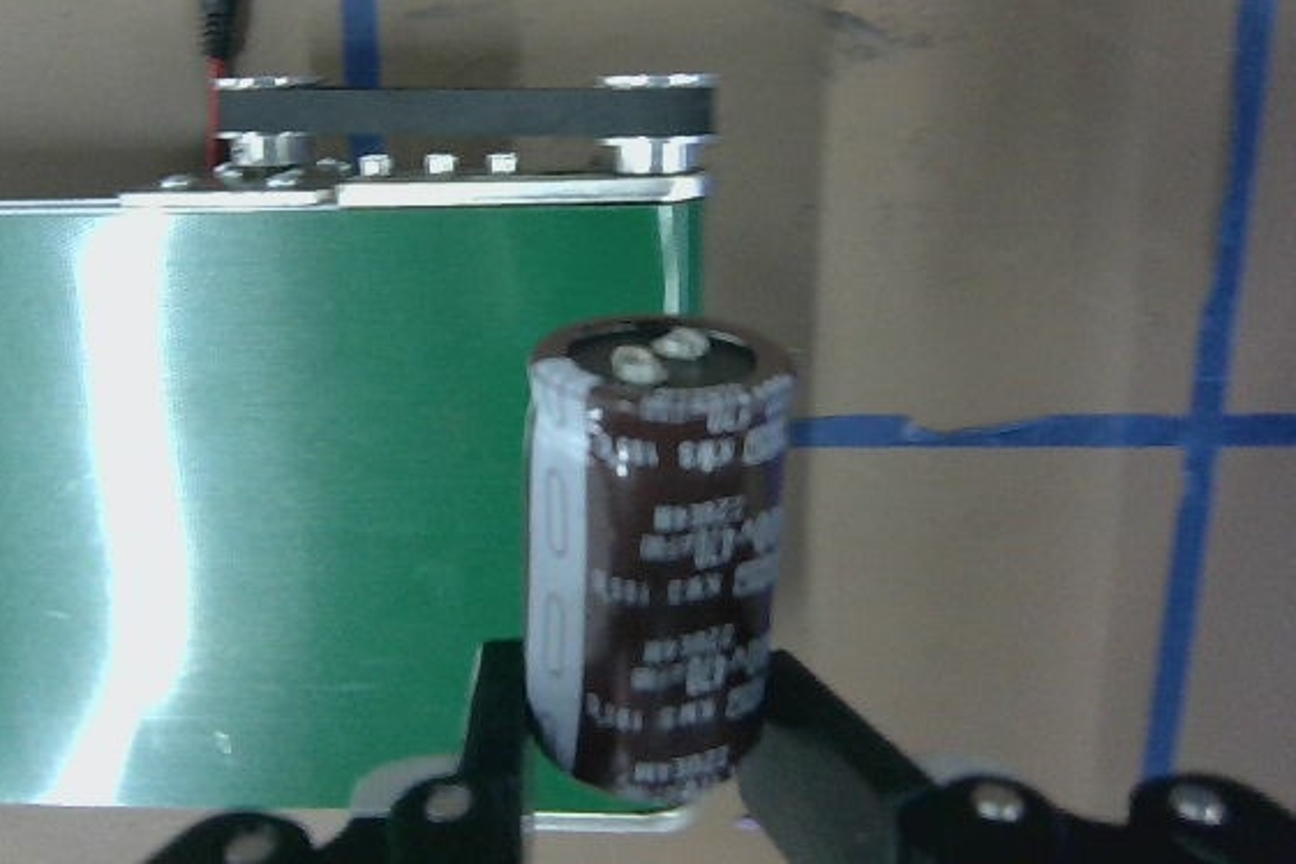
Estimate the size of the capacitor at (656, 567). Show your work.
True span ≈ 5.9 cm
Endpoints: (650, 802), (663, 317)
Span in pixels = √((663 − 650)² + (802 − 317)²) = 485 px
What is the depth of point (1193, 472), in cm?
29.6
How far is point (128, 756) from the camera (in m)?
0.265
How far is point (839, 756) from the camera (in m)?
0.117
